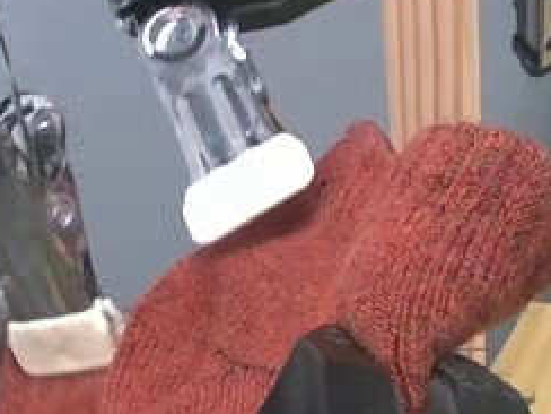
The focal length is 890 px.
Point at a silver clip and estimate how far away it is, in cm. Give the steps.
Location: (222, 130)
Opposite edges: (149, 18), (261, 214)
Span in pixels = √((261 - 149)² + (214 - 18)²) = 226 px
True span ≈ 3.8 cm
Depth = focal length × true span / span in pixels = 890 × 3.8 / 226 = 15.0 cm
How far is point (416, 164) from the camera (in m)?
0.100
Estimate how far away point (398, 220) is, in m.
0.094
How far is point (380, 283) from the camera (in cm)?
8.8
